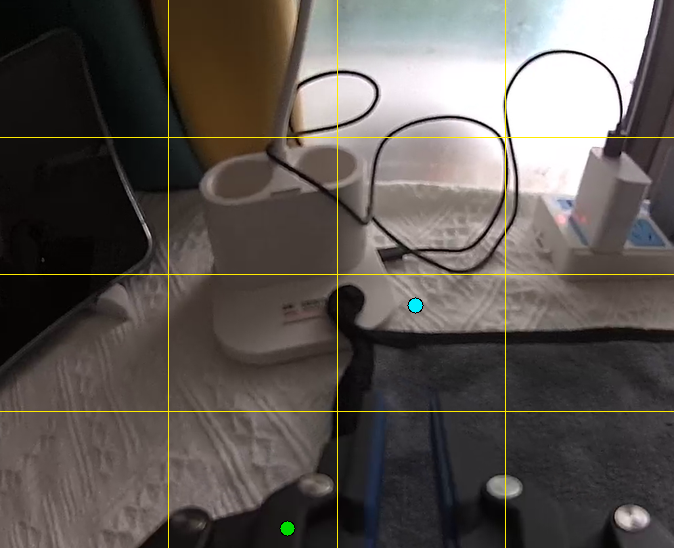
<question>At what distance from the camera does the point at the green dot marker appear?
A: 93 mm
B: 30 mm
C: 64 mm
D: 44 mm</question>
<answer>C</answer>
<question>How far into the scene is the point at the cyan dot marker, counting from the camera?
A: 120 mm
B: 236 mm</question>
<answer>B</answer>
